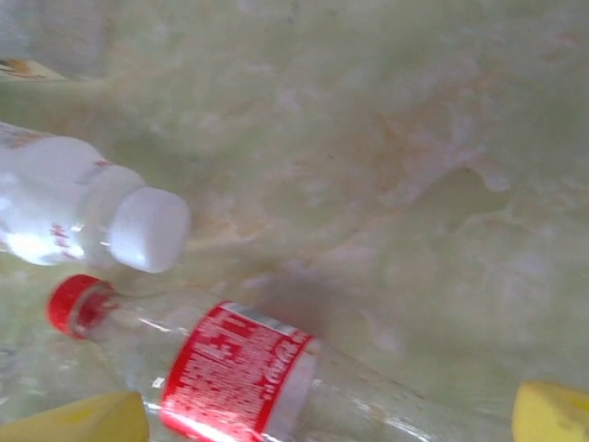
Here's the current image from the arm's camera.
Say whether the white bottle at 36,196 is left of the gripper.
yes
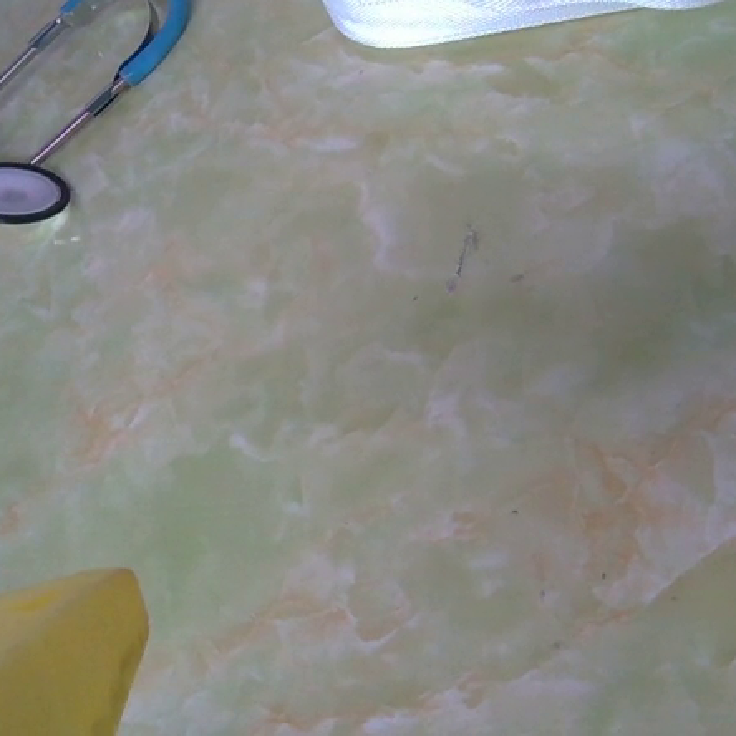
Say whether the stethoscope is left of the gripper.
yes
